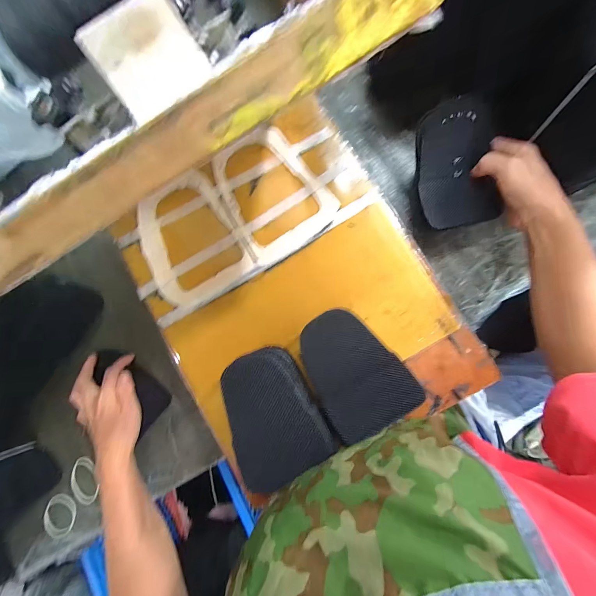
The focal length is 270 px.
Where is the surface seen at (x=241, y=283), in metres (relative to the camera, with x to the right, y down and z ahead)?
(-0.079, -0.020, 0.373)

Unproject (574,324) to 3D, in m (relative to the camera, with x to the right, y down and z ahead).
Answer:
(0.294, 0.028, 0.285)

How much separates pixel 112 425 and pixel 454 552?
1.298 ft

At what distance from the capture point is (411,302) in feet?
1.144

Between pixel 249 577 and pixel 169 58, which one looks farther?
pixel 169 58

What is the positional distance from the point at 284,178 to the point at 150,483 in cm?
49.8

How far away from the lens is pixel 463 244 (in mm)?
384

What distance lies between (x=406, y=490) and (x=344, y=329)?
0.166m

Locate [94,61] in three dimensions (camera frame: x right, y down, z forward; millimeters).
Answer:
(-208, -242, 274)

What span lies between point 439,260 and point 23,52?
2.422 feet

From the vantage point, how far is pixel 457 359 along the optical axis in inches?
13.32

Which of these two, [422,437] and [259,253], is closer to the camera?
[422,437]

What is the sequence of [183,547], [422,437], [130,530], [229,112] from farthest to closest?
[183,547], [130,530], [422,437], [229,112]

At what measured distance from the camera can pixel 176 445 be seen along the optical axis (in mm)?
413

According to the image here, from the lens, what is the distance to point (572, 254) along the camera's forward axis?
280mm

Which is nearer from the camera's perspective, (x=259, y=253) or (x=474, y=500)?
(x=474, y=500)

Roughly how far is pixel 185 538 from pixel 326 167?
3.684 ft

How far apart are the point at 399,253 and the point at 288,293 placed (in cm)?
15.7

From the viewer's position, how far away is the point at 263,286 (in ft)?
1.219

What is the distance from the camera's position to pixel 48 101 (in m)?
0.328

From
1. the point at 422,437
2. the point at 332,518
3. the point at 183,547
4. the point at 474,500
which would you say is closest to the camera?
the point at 474,500

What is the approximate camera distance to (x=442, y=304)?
345 millimetres

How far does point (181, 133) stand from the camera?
15.2 cm
